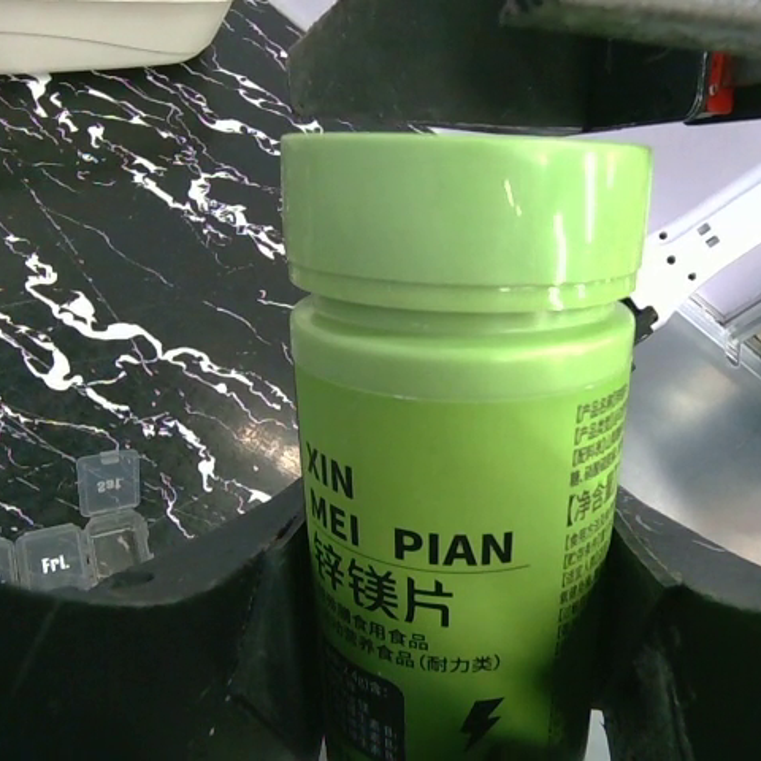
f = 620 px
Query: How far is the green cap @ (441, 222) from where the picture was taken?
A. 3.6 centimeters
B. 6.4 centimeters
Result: B
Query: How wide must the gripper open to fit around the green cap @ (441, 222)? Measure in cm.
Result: 1.8 centimeters
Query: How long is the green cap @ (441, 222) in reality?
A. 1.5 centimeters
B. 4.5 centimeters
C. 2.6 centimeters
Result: B
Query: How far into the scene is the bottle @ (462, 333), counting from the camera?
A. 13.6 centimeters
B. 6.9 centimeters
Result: B
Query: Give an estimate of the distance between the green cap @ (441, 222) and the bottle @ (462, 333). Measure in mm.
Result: 12 millimeters
